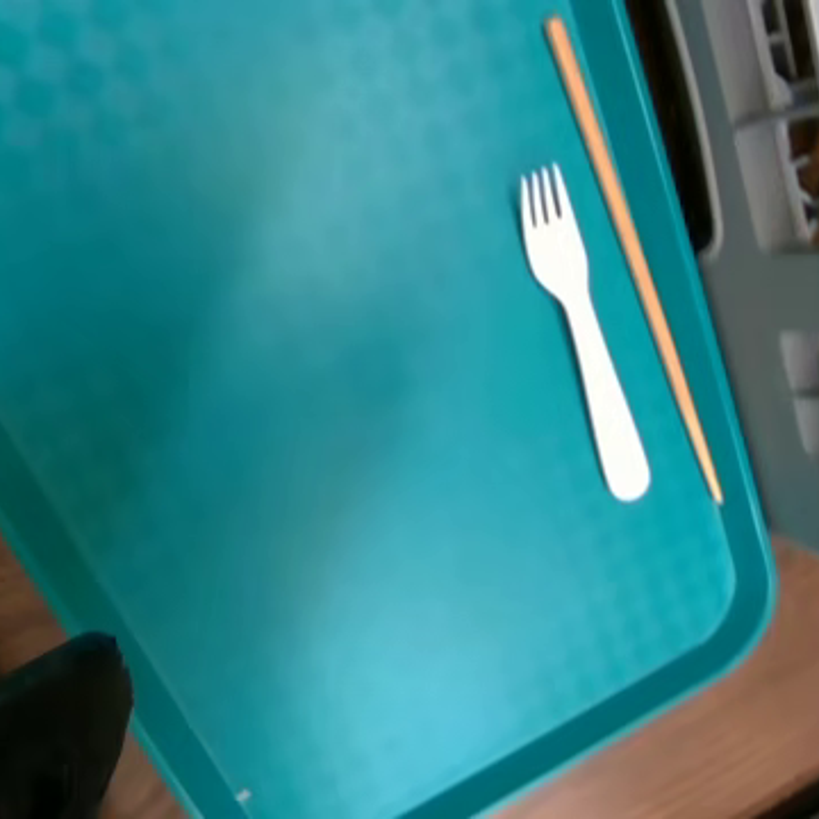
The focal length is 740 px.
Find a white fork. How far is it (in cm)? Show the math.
Location: (549, 219)
Edge pixels: (532, 173), (628, 498)
Span in pixels = sqrt((628 - 532)**2 + (498 - 173)**2) = 339 px
Physical span ~ 15.7 cm
Distance = focal length * physical span / span in pixels = 740 * 15.7 / 339 = 34.3 cm
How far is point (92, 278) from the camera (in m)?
0.276
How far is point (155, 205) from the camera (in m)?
0.277
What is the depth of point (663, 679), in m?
0.392
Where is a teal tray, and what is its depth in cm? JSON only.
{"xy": [153, 203], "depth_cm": 27.6}
